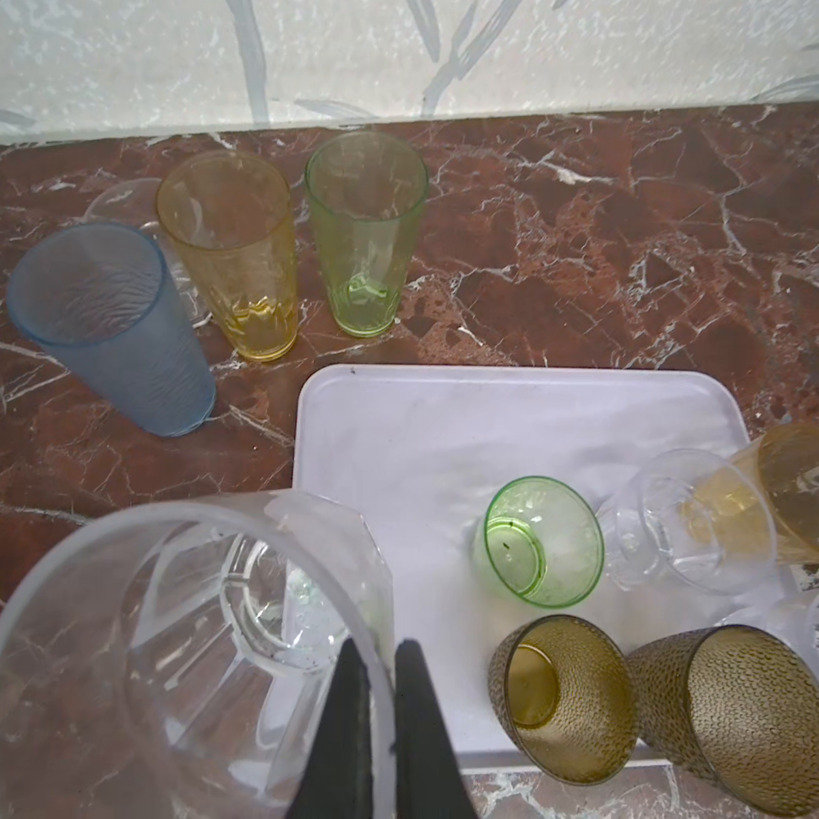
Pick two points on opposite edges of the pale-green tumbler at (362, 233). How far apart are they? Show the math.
Real span ~ 7.5 cm
Edge pixels: (314, 242), (419, 224)
Span in pixels = sqrt((419 - 314)**2 + (242 - 224)**2) = 107 px
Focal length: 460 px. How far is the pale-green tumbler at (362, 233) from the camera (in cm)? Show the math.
Depth = focal length * real span / span in pixels = 460 * 7.5 / 107 = 32.2 cm
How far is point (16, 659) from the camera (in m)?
0.094
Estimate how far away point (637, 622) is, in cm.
33.6
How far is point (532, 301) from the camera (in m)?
0.453
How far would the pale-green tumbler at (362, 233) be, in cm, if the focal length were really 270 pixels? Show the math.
Depth = focal length * real span / span in pixels = 270 * 7.5 / 107 = 18.9 cm
